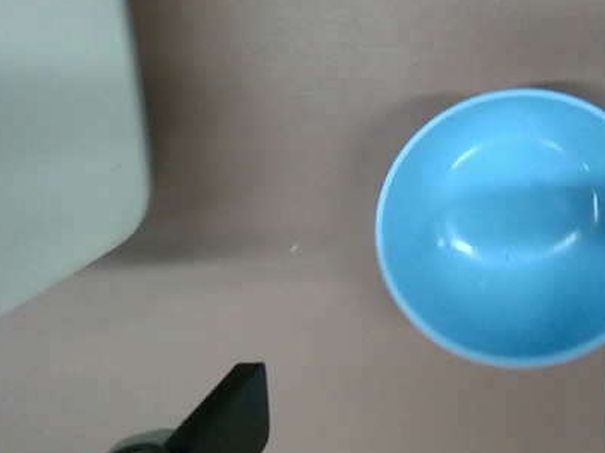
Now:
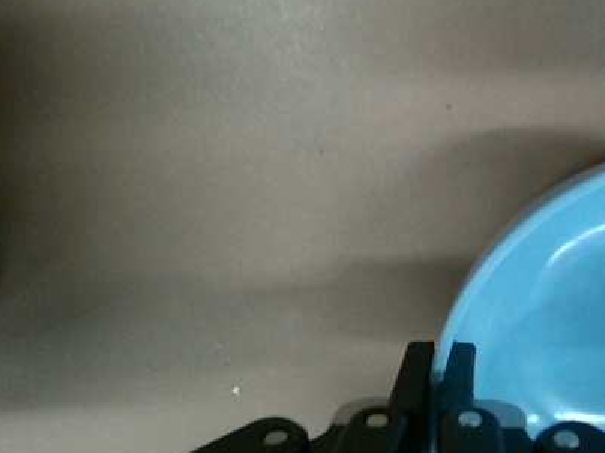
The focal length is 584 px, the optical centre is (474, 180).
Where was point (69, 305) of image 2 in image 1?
[196, 191]
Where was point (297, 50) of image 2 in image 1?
[329, 33]
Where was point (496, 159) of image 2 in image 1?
[445, 95]
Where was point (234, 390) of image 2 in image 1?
[293, 248]
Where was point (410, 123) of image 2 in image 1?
[394, 74]
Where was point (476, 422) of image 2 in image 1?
on the gripper
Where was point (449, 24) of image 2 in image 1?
[414, 16]
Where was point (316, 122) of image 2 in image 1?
[340, 75]
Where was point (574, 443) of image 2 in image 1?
on the gripper
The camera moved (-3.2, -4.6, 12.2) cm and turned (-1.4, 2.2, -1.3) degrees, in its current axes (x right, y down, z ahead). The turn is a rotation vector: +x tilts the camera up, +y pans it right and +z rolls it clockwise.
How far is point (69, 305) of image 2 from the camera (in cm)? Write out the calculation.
Same point in image 1: (196, 191)
Lens distortion: small
Without the rotation = (196, 191) rotated by (1.4, -2.2, 1.3) degrees = (168, 170)
Shift in y = 170 - 305 = -135 px
Pixels from centre = 170 - 180 = -10 px
Depth = (focal length * move down - pixels from centre * move ahead) / shift = (584 * (-4.6) - (-10) * 12.2) / (-135) = (-2686.4 - (-122)) / (-135) = -2564.4 / (-135) = 19.0 cm
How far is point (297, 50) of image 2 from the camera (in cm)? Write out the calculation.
Same point in image 1: (329, 33)
Lens distortion: small
Without the rotation = (329, 33) rotated by (1.4, -2.2, 1.3) degrees = (308, 13)
Shift in y = 13 - 50 = -37 px
Pixels from centre = 13 - 180 = -167 px
Depth = (focal length * move down - pixels from centre * move ahead) / shift = (584 * (-4.6) - (-167) * 12.2) / (-37) = (-2686.4 - (-2037.4)) / (-37) = -649 / (-37) = 17.5 cm
